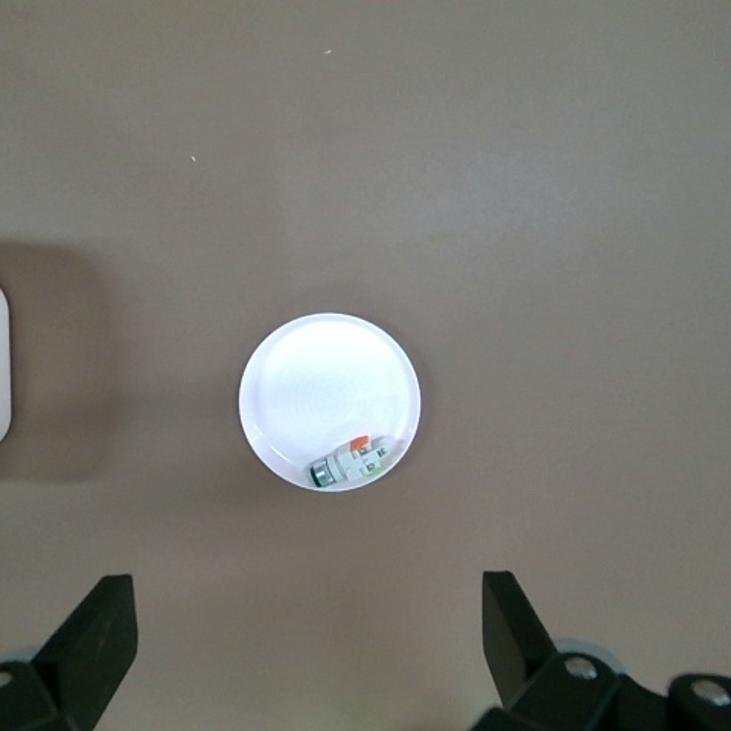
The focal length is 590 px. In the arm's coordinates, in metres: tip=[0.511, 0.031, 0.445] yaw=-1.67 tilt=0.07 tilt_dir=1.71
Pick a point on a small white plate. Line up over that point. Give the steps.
Small white plate: pixel (329, 381)
Where the gripper would land: (363, 368)
Offset right in the image: about -0.034 m
Offset up in the image: about -0.012 m
Image right, in the arm's axes = (cos(yaw), sin(yaw)) = (cos(-1.67), sin(-1.67)) = (-0.099, -0.995)
Image up, in the arm's axes = (-sin(yaw), cos(yaw)) = (0.995, -0.099)
Move = offset right * image right + offset up * image up = -0.034 * (-0.099, -0.995) + (-0.012) * (0.995, -0.099) = (-0.009, 0.035) m
Target = tip + move = (0.511, 0.031) + (-0.009, 0.035) = (0.502, 0.066) m
Distance to move = sqrt((-0.009)^2 + 0.035^2) = 0.036 m
Lined up to begin with (within 0.02 m)? 0.036 >= 0.02, so no
